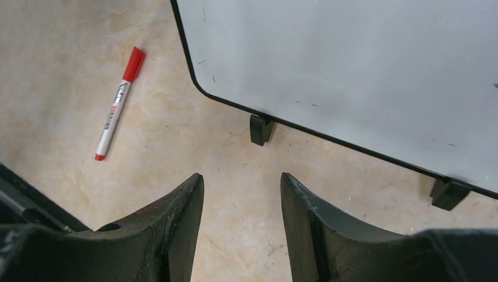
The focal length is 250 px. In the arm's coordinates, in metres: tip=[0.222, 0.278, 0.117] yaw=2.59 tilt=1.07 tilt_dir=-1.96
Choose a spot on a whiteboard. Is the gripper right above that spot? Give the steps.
Whiteboard: pixel (370, 70)
Spot straight below the gripper: (274, 182)
Gap right in the picture ≈ 0.075 m
Gap up in the picture ≈ 0.063 m
Picture right, in the arm's axes = (cos(yaw), sin(yaw)) = (cos(2.59), sin(2.59)) = (-0.852, 0.524)
Picture up, in the arm's axes = (-sin(yaw), cos(yaw)) = (-0.524, -0.852)
Move = gap right × picture right + gap up × picture up = 0.075 × (-0.852, 0.524) + 0.063 × (-0.524, -0.852) = (-0.097, -0.014) m
Target = tip + move = (0.222, 0.278) + (-0.097, -0.014) = (0.125, 0.264) m
Length of the move = √((-0.097)² + (-0.014)²) = 0.098 m
Lined up (within 0.02 m)? 0.098 ≥ 0.02, so no
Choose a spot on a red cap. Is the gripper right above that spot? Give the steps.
Red cap: pixel (137, 57)
Spot straight below the gripper: (274, 182)
Gap right in the picture ≈ -0.158 m
Gap up in the picture ≈ 0.146 m
Picture right, in the arm's axes = (cos(yaw), sin(yaw)) = (cos(2.59), sin(2.59)) = (-0.852, 0.524)
Picture up, in the arm's axes = (-sin(yaw), cos(yaw)) = (-0.524, -0.852)
Move = gap right × picture right + gap up × picture up = -0.158 × (-0.852, 0.524) + 0.146 × (-0.524, -0.852) = (0.058, -0.207) m
Target = tip + move = (0.222, 0.278) + (0.058, -0.207) = (0.280, 0.071) m
Length of the move = √(0.058² + (-0.207)²) = 0.215 m
Lined up (within 0.02 m)? 0.215 ≥ 0.02, so no
